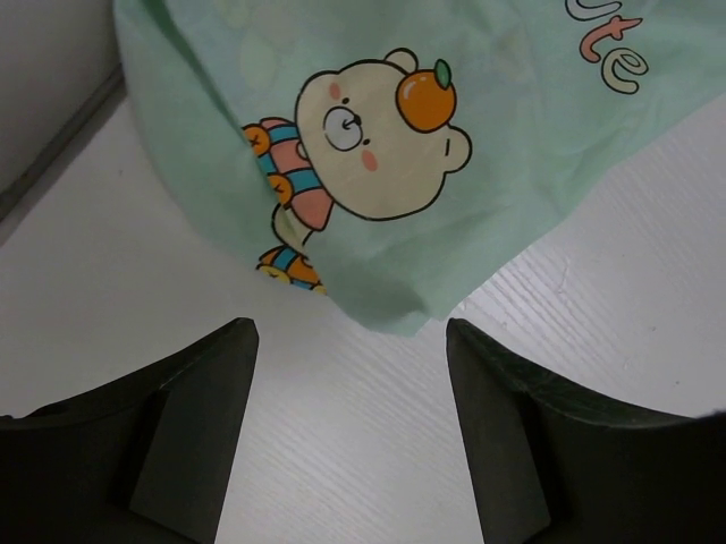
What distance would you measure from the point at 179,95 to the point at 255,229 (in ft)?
0.205

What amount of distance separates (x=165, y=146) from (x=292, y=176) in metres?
0.055

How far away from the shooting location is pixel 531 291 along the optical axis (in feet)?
0.730

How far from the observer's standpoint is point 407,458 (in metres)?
0.232

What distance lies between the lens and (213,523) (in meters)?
0.109

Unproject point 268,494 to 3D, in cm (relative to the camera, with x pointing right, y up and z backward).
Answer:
(-5.0, -11.1, -22.5)

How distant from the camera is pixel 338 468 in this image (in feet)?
0.747

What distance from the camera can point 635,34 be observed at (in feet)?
0.667

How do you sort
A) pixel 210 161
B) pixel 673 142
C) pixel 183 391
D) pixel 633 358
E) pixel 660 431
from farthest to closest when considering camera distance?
pixel 633 358 > pixel 673 142 > pixel 210 161 > pixel 183 391 > pixel 660 431

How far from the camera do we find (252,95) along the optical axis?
0.608ft

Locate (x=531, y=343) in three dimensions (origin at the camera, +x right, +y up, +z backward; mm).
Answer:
(85, -34, -228)

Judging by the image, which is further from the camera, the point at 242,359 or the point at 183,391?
the point at 242,359

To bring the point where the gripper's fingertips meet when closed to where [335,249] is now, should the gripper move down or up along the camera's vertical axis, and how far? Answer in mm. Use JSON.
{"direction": "up", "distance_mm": 28}

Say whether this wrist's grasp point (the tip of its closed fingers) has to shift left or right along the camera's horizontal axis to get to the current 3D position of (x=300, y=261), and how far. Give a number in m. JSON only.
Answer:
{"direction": "left", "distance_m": 0.022}

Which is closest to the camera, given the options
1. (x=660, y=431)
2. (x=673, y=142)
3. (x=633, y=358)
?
(x=660, y=431)

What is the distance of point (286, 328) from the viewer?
209 millimetres

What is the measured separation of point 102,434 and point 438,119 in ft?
0.573

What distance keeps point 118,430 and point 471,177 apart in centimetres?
16.7

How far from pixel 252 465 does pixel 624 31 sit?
27.3 cm

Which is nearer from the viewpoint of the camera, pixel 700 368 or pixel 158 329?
pixel 158 329

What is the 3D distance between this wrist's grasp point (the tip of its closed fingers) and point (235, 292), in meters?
0.076

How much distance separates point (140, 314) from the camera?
0.651 feet

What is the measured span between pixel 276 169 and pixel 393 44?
7.4cm

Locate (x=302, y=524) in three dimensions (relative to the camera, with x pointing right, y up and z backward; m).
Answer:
(-0.034, -0.129, -0.231)

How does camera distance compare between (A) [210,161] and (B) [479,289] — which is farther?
(B) [479,289]

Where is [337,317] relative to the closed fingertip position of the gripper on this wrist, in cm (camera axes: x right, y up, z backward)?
(-0.8, -0.3, -6.2)

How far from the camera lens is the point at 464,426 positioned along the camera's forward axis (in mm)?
124
